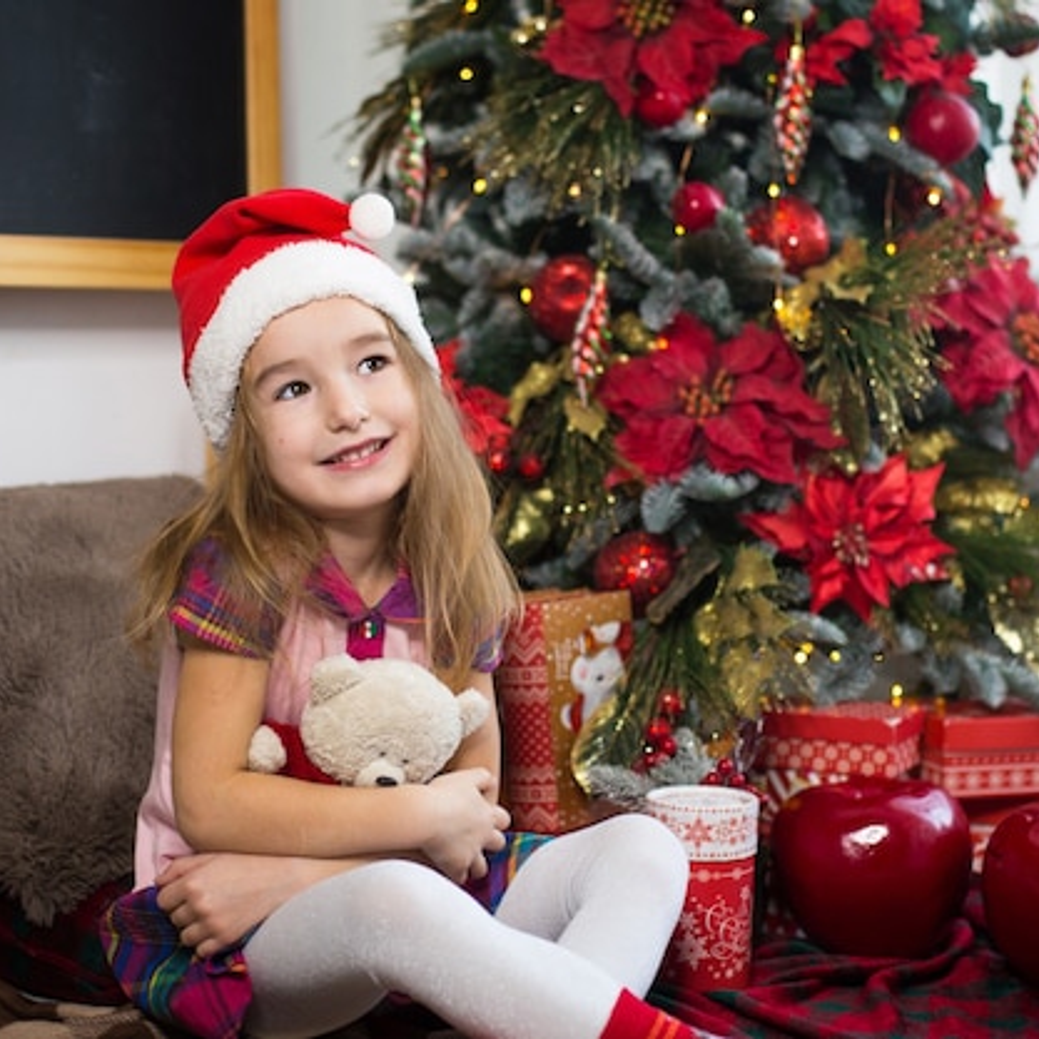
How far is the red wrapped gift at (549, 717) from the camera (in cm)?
166.8
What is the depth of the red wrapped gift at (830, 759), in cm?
180.0
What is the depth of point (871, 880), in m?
1.610
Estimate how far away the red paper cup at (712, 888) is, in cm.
153.4
